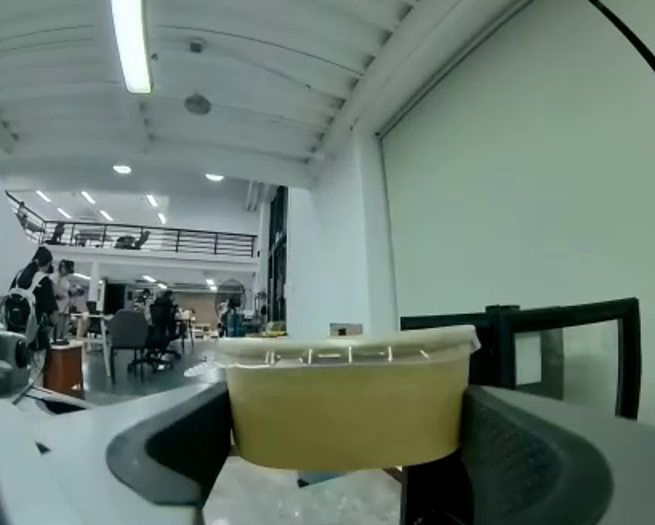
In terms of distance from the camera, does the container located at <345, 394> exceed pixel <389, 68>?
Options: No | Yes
No
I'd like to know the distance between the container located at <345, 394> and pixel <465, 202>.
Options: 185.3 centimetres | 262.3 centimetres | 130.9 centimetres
130.9 centimetres
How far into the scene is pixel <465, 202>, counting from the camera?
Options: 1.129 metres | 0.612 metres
1.129 metres
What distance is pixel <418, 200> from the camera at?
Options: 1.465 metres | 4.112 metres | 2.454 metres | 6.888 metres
1.465 metres
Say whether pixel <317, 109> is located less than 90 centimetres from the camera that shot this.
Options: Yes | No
No
